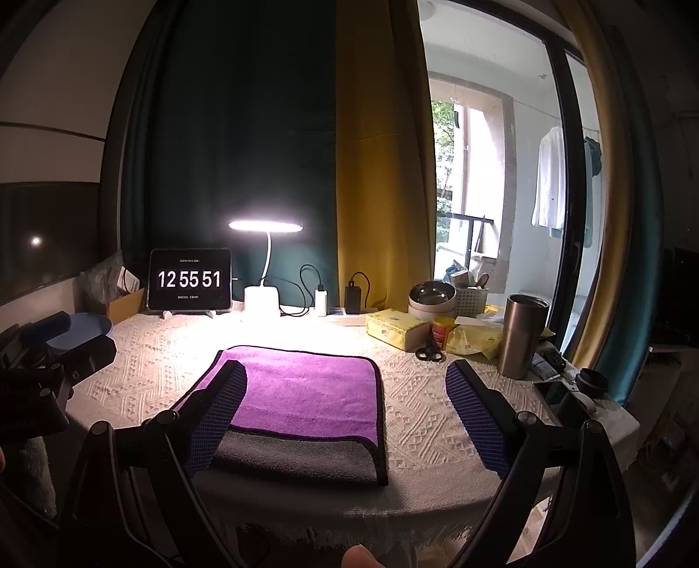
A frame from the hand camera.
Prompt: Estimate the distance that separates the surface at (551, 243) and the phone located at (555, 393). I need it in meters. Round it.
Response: 2.44 m

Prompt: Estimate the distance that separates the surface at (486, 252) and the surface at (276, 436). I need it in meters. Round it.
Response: 2.56 m

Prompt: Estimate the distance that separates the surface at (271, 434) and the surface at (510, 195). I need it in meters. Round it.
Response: 2.57 m

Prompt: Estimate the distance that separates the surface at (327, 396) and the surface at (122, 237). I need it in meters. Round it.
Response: 0.76 m

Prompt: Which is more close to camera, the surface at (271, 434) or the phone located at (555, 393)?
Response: the surface at (271, 434)

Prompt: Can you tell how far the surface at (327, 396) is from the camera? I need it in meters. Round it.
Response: 0.39 m

